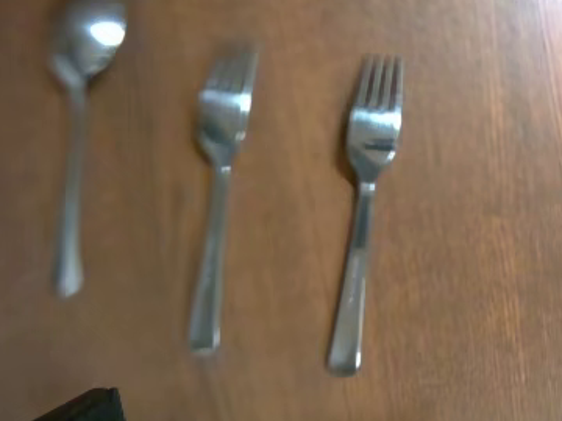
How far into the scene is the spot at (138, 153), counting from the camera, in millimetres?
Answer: 311 mm from the camera.
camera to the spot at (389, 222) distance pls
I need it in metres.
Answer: It's 0.285 m away.
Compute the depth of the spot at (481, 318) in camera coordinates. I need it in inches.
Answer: Estimated at 11.0 in.
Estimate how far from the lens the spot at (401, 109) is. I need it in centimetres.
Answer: It's roughly 27.6 cm from the lens.
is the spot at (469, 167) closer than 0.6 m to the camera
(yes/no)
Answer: yes
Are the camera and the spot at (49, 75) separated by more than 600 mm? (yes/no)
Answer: no
